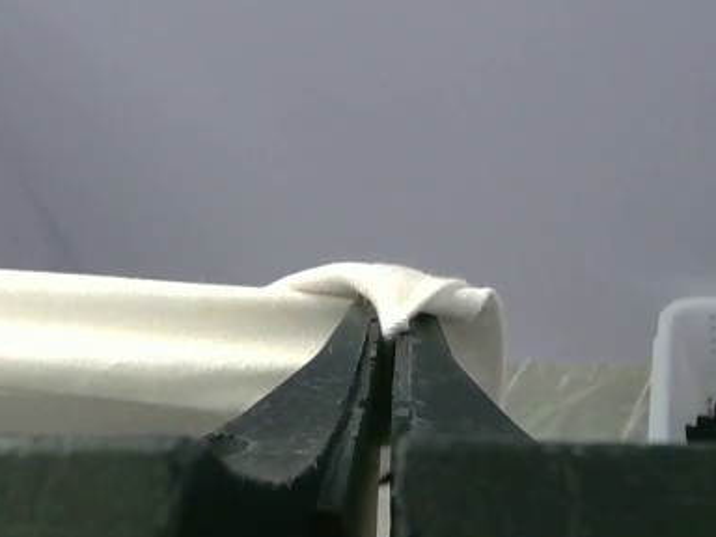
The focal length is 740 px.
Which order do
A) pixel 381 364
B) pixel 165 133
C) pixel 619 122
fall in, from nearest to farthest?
1. pixel 381 364
2. pixel 619 122
3. pixel 165 133

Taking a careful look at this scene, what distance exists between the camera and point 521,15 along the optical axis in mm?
629

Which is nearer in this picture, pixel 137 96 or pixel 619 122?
pixel 619 122

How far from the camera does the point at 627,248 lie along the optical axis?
744 mm

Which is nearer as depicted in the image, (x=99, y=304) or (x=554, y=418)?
(x=99, y=304)

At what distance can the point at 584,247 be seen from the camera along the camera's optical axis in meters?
0.76

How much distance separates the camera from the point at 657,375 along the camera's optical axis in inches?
26.91

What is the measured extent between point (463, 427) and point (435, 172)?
704mm

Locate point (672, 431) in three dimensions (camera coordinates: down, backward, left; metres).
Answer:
(0.149, -0.653, -0.285)

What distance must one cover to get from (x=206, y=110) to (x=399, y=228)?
25.6cm

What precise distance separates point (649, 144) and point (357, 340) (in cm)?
62.3

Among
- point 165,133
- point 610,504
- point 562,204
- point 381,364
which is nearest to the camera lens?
point 610,504

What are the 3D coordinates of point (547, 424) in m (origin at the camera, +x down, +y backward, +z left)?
(0.172, -0.810, -0.210)

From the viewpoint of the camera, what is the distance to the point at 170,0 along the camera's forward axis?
0.76 meters

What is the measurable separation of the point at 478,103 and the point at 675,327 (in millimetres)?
307

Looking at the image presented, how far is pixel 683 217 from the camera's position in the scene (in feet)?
2.29

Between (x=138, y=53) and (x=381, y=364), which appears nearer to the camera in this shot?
(x=381, y=364)

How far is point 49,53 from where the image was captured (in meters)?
0.86

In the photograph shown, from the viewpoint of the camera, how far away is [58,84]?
893 millimetres

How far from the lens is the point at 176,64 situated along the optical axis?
805 mm

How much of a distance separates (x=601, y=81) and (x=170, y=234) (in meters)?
0.60

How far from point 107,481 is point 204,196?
91.2cm

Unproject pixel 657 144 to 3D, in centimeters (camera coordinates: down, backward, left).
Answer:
(-11.5, -65.9, -28.0)
